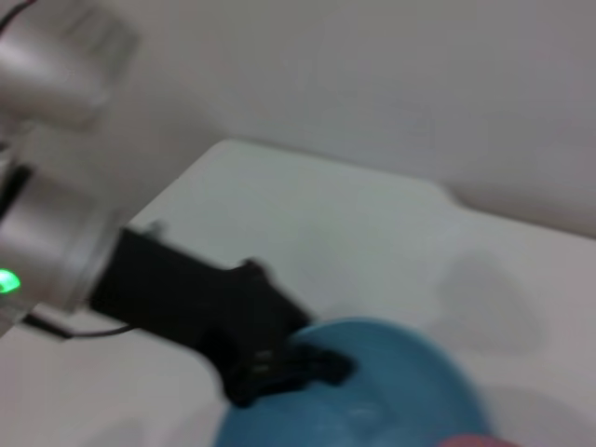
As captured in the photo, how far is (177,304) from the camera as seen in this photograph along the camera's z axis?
1.024 ft

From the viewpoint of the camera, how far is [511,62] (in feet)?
1.279

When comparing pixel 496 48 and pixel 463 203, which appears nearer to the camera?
pixel 496 48

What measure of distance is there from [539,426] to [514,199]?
0.691ft

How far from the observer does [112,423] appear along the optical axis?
19.85 inches

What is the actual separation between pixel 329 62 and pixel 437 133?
118mm

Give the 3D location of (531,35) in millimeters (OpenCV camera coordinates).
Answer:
(145, -121, 363)

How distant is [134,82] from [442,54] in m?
0.545

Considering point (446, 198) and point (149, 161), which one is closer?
point (446, 198)

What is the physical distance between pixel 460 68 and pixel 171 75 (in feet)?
1.469

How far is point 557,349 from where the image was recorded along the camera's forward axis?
37.6cm

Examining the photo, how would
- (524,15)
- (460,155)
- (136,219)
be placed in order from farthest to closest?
(136,219)
(460,155)
(524,15)

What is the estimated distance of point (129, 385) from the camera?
0.530 m

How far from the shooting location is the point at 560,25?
34.6 cm

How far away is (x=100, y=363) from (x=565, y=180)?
0.461m

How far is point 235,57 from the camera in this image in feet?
2.030

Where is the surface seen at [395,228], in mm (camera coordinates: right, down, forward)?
(85, 4, 525)

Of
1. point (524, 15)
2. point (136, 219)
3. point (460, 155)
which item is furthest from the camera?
point (136, 219)

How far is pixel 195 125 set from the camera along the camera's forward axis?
0.836 metres

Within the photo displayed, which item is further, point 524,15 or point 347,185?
point 347,185

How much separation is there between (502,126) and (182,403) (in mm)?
348

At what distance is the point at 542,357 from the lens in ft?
1.238

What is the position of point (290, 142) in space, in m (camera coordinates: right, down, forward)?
(-0.018, -0.103, 0.700)
